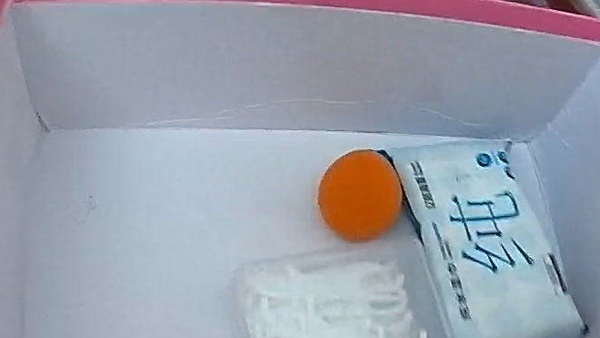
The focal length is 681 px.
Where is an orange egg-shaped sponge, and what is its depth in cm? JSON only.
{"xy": [359, 206], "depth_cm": 31.2}
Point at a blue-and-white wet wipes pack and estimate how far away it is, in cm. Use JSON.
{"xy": [486, 266], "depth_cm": 32.1}
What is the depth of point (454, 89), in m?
0.33
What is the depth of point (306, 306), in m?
0.29
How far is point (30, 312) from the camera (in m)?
0.28
